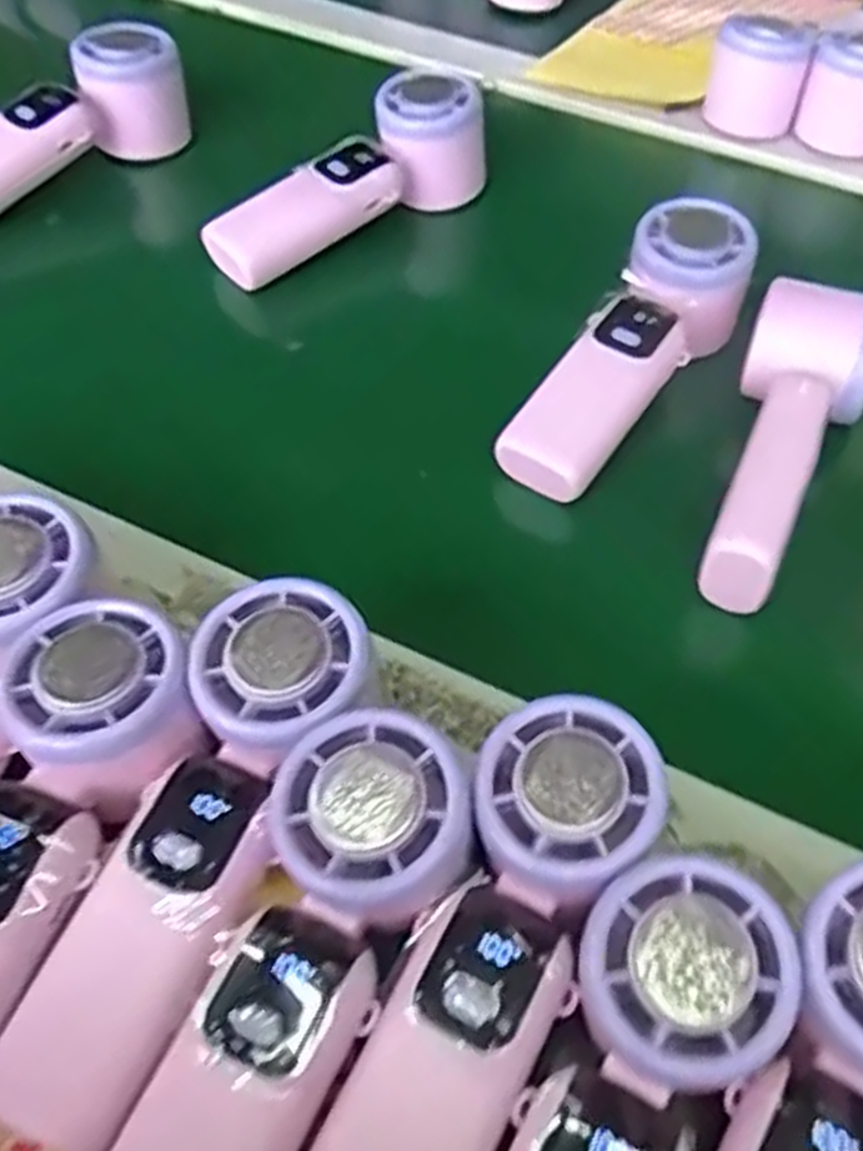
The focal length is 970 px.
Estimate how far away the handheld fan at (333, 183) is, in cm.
52.1
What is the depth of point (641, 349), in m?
0.41
